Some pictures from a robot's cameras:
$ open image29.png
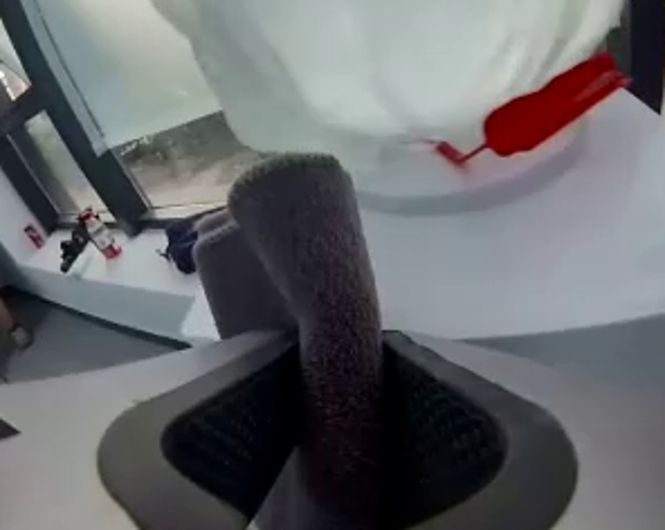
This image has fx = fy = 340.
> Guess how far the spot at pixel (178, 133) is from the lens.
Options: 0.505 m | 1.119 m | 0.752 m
1.119 m
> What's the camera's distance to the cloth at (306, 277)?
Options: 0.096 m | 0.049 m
0.096 m
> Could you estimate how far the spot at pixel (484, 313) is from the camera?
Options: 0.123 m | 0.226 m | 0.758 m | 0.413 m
0.123 m
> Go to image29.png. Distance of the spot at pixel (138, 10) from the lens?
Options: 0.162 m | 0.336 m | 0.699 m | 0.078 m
0.699 m
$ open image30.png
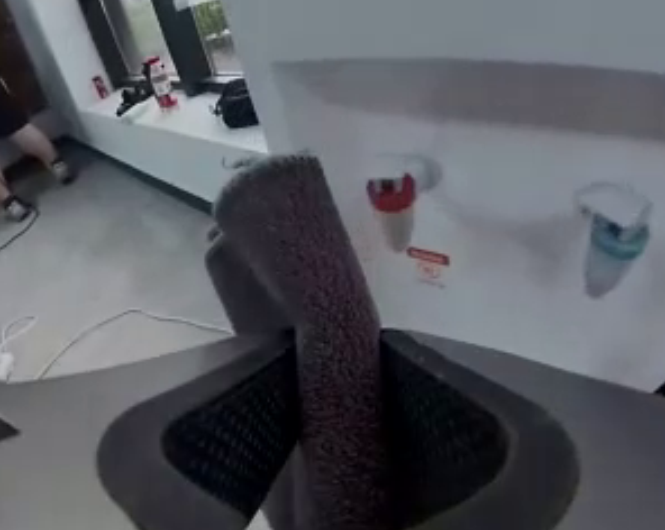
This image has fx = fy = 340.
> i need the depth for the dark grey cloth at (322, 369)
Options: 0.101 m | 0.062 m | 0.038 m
0.101 m
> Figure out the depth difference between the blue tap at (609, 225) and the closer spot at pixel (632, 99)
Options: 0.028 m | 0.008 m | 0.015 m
0.028 m
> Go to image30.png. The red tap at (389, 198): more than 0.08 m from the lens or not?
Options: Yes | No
Yes
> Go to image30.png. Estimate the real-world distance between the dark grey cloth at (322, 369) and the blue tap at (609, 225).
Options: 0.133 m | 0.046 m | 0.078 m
0.133 m
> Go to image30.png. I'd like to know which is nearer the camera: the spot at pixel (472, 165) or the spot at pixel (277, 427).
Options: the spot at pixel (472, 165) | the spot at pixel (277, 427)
the spot at pixel (277, 427)
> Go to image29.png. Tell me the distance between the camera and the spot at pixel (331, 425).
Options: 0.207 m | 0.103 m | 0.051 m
0.103 m
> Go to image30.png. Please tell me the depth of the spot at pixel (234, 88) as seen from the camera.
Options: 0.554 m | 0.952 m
0.952 m
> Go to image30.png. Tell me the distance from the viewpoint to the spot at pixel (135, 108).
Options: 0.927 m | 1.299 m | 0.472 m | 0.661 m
1.299 m
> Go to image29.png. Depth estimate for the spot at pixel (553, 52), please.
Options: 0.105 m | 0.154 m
0.105 m
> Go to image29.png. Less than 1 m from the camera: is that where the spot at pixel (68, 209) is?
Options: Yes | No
No
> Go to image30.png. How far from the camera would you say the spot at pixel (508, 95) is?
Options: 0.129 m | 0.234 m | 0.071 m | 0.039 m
0.129 m
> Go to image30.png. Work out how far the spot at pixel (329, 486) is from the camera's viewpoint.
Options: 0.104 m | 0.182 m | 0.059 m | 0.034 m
0.104 m
